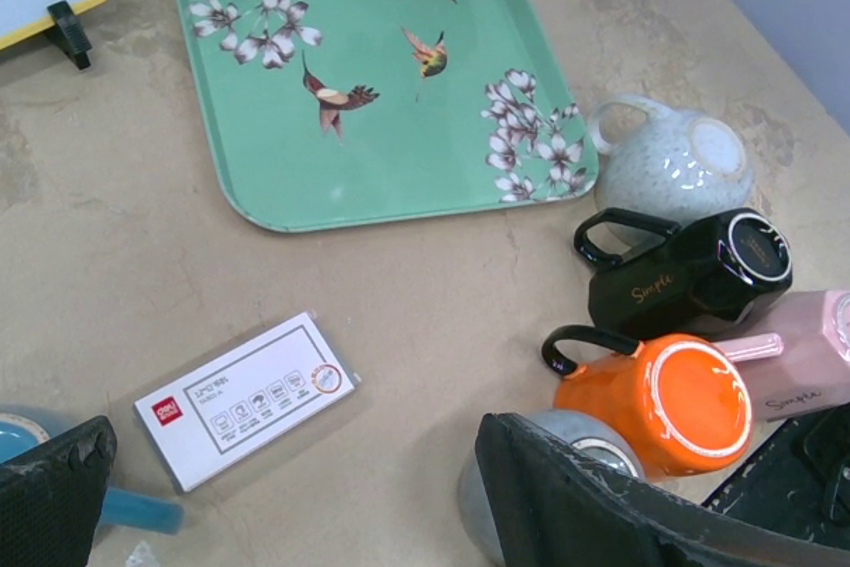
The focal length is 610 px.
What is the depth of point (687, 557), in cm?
7.2
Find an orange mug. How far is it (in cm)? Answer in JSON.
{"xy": [661, 389], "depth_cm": 34.7}
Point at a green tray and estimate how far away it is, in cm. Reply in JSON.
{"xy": [354, 143], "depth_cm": 44.9}
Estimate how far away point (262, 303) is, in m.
0.393
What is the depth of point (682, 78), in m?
0.580
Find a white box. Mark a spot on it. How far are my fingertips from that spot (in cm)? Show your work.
Where the fingertips would meet: pixel (308, 428), depth ≈ 14.8 cm
White box: pixel (213, 415), depth ≈ 32.7 cm
Ahead = object depth − fingertip depth = 32.7 − 14.8 = 17.9 cm
Right of the fingertips ≈ -6.1 cm
Down from the fingertips ≈ 2.3 cm
Straight-line distance = √(ahead² + right² + down²) = √(17.9² + (-6.1)² + 2.3²) = 19.1 cm
